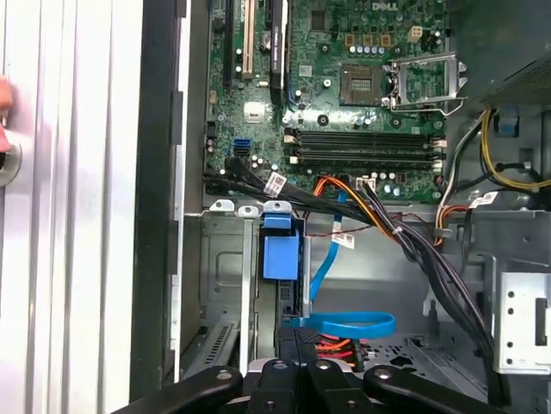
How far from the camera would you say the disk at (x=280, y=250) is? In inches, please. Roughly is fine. About 8 inches from the camera.
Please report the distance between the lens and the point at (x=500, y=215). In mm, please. Depth: 249 millimetres.
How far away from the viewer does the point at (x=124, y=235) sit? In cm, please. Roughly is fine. That's 37 centimetres.
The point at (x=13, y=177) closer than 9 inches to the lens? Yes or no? no
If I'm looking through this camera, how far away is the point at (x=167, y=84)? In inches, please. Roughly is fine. Estimated at 8 inches.
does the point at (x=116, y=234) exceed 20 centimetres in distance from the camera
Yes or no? yes
